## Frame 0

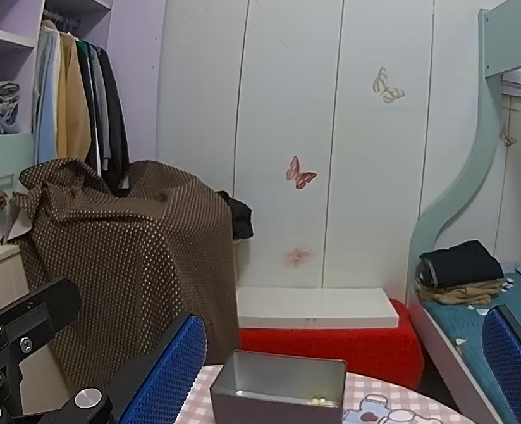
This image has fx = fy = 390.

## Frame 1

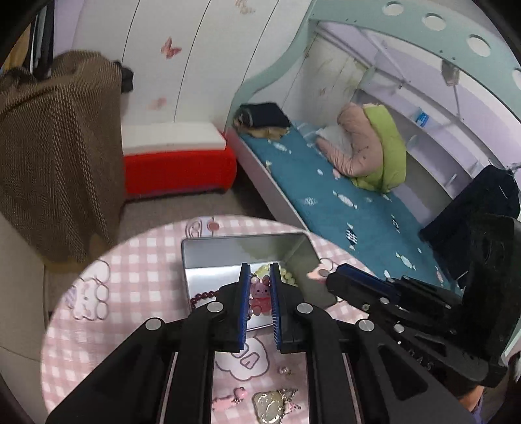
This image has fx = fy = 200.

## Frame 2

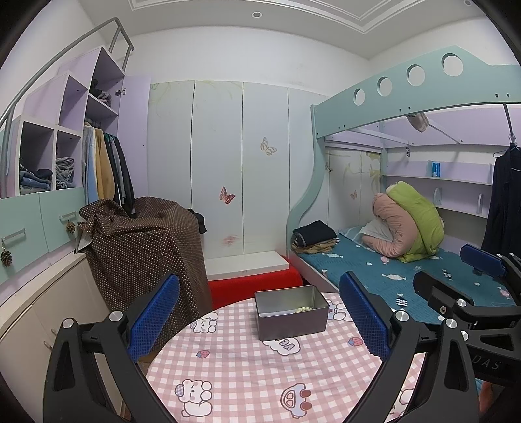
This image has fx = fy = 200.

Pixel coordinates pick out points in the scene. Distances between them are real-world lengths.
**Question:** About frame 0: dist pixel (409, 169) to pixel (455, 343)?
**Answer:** 0.78 metres

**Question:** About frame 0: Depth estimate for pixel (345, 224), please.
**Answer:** 1.65 metres

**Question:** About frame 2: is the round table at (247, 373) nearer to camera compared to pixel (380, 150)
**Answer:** yes

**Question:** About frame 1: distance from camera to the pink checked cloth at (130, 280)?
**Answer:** 0.19 metres

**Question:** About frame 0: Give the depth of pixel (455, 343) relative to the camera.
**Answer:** 1.10 metres

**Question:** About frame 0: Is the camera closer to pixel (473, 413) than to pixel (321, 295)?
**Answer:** yes

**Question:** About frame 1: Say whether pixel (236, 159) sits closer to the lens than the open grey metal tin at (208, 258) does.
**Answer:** no

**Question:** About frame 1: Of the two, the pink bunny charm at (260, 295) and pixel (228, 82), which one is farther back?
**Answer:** pixel (228, 82)

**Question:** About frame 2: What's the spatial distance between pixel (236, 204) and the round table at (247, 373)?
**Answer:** 1.40 metres

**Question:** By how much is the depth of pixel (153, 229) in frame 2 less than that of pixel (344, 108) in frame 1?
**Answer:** 0.51 metres

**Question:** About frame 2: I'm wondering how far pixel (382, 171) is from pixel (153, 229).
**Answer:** 2.22 metres

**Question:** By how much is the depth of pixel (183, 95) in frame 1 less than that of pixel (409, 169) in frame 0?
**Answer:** 0.54 metres

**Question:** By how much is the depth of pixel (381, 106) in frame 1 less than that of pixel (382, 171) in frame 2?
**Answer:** 0.79 metres

